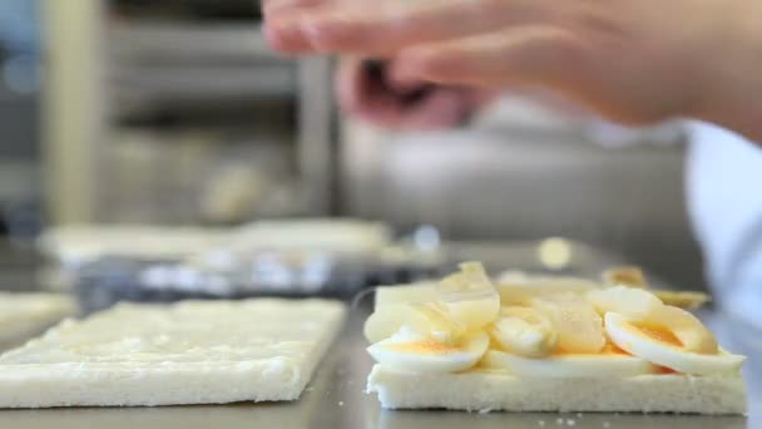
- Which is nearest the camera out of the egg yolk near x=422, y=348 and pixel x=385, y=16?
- the egg yolk near x=422, y=348
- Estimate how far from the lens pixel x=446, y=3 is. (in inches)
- 21.5 inches
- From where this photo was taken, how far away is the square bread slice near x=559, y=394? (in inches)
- 16.8 inches
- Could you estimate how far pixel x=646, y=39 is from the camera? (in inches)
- 21.4 inches
